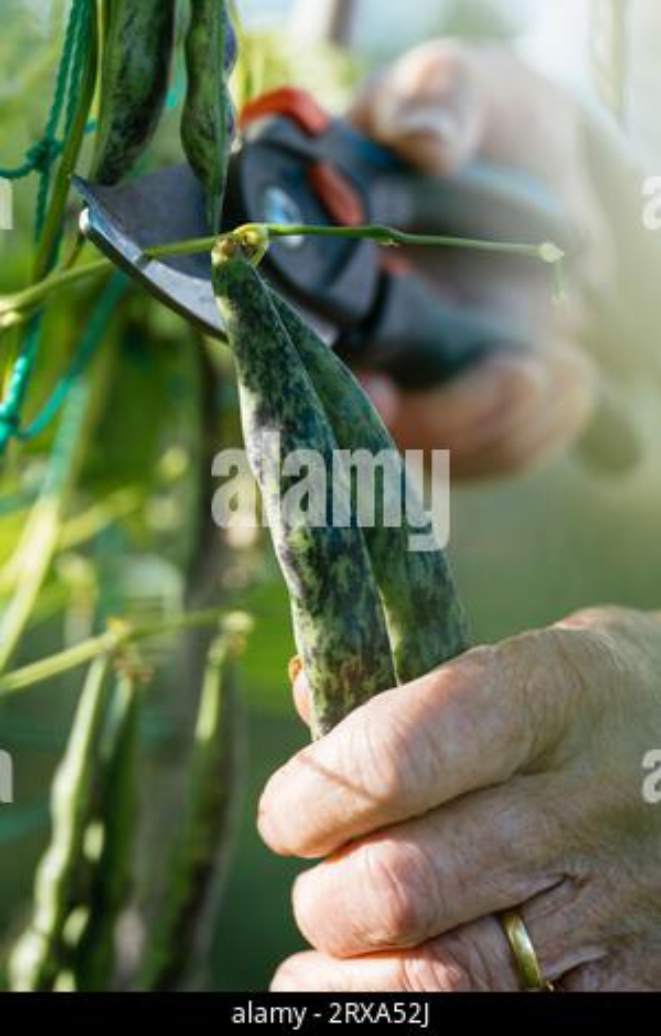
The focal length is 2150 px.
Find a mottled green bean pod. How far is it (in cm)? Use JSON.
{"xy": [302, 541], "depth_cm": 48.0}
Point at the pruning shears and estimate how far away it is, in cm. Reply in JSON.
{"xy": [331, 270], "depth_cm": 68.3}
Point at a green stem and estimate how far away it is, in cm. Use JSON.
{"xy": [360, 232], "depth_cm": 47.9}
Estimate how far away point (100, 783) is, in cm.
66.5
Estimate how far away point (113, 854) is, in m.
0.669
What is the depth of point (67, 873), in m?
0.656
